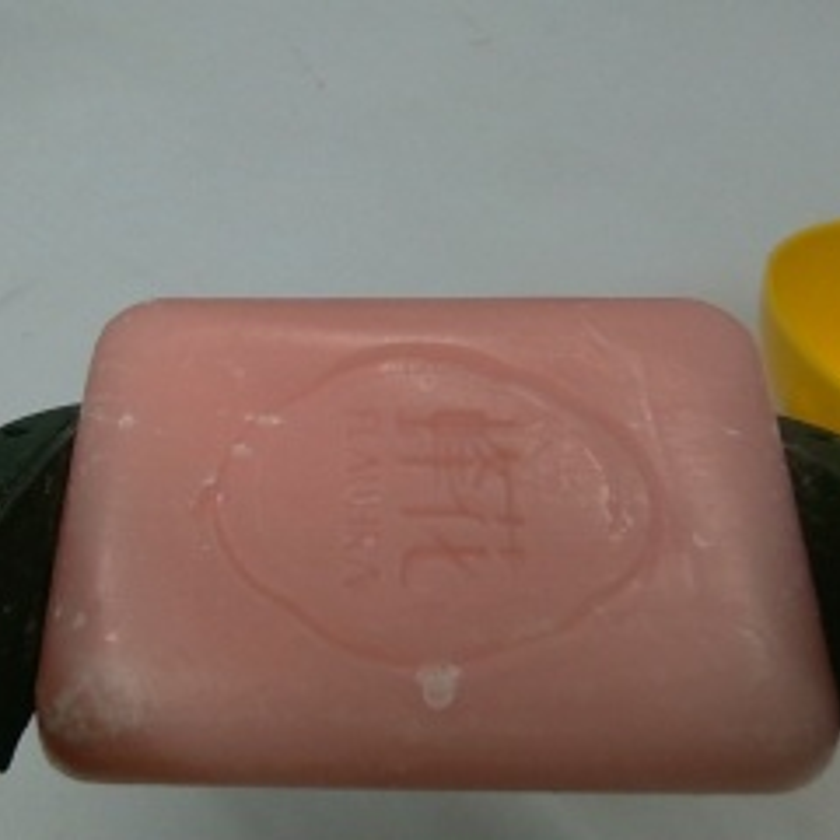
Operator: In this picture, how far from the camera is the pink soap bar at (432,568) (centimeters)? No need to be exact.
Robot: About 7 centimeters.
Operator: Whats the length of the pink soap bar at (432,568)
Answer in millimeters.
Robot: 72 millimeters end to end.
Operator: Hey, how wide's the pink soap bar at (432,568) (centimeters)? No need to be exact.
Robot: I'd estimate 5 centimeters.
